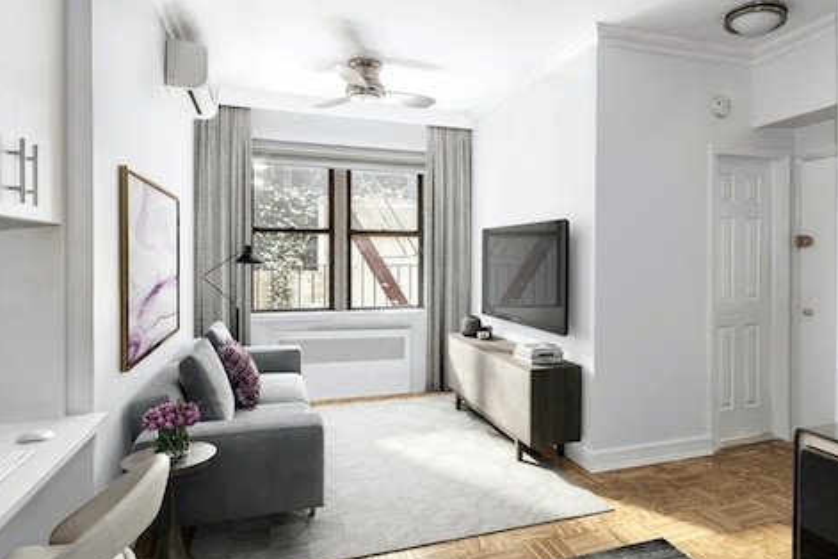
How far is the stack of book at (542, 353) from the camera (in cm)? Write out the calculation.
Edge pixels: (513, 353), (563, 353)
Physical size ≈ 32.3 cm
Size in pixels = 563 - 513 = 50 px
Focal length ≈ 580 px
Depth = focal length * physical size / size in pixels = 580 * 32.3 / 50 = 374.7 cm
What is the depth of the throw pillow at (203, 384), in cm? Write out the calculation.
Edge pixels: (196, 339), (227, 420)
Physical size ≈ 41.5 cm
Size in pixels = sqrt((227 - 196)^2 + (420 - 339)^2) = 87 px
Depth = focal length * physical size / size in pixels = 580 * 41.5 / 87 = 276.7 cm
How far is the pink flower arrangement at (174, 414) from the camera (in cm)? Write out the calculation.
Edge pixels: (141, 420), (200, 411)
Physical size ≈ 22.6 cm
Size in pixels = sqrt((200 - 141)^2 + (420 - 411)^2) = 60 px
Depth = focal length * physical size / size in pixels = 580 * 22.6 / 60 = 218.5 cm
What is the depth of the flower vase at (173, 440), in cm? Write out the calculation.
Edge pixels: (155, 442), (191, 442)
Physical size ≈ 13.5 cm
Size in pixels = 191 - 155 = 36 px
Depth = focal length * physical size / size in pixels = 580 * 13.5 / 36 = 217.5 cm
